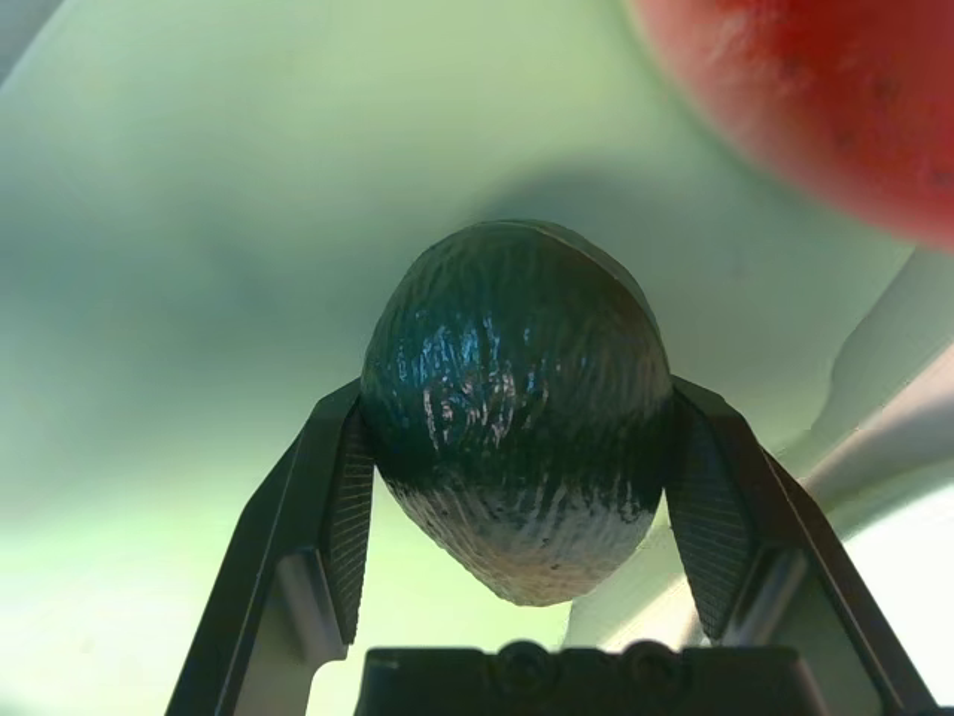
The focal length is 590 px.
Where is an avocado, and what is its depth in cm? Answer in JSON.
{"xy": [517, 384], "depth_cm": 9.3}
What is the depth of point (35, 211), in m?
0.128
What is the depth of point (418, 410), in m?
0.100
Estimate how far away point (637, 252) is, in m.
0.147
